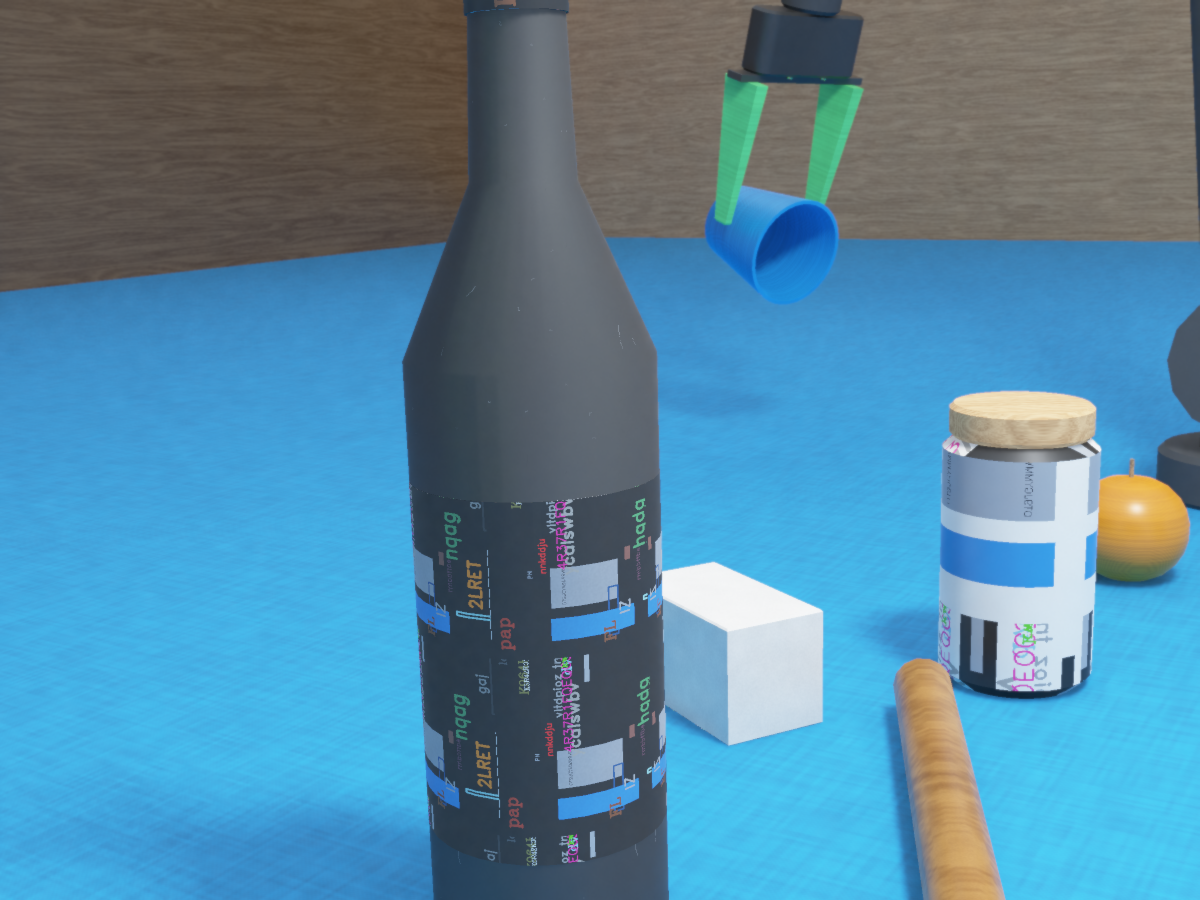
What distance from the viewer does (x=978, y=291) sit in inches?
92.35

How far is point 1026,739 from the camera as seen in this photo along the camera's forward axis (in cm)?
59.3

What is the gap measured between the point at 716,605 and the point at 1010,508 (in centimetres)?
13.3

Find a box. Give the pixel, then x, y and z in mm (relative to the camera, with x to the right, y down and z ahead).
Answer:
[740,654], at (58, 85, 589)

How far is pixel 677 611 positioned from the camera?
24.39 inches

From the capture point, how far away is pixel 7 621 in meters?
0.788

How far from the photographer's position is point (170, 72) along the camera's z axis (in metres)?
3.210

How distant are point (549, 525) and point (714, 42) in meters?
3.610

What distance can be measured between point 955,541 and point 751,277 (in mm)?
520

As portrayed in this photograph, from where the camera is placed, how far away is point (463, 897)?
43.2 cm

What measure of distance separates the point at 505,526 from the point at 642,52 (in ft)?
12.186

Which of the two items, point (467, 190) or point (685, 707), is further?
point (685, 707)

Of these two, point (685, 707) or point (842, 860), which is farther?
point (685, 707)

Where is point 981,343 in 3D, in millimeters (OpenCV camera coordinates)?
(468, -131, 1748)

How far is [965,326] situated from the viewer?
1.911 meters

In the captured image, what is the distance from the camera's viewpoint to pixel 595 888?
424mm

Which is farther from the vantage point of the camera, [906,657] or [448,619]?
[906,657]

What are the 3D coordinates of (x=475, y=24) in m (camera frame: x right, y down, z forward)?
(-0.035, -0.119, 0.398)
